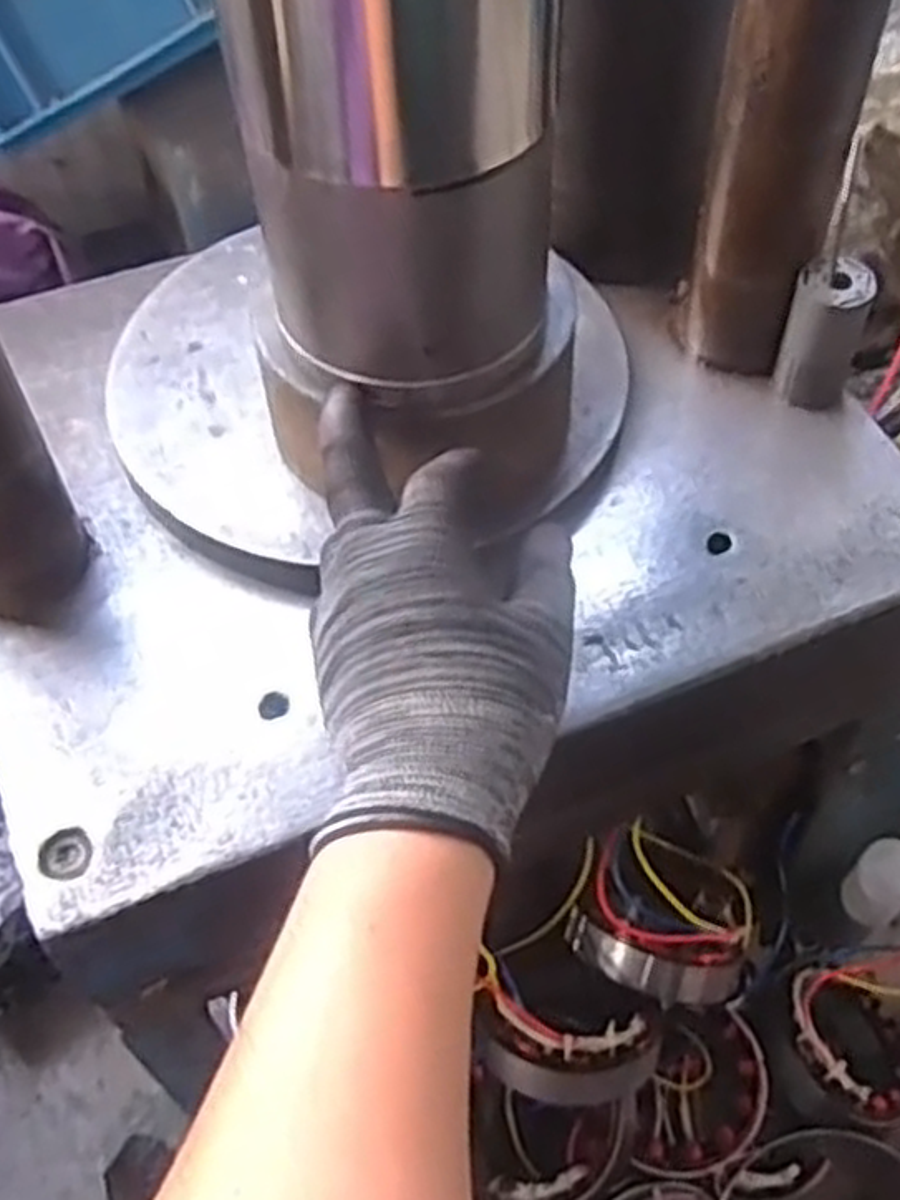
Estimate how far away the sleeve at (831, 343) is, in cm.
60.2
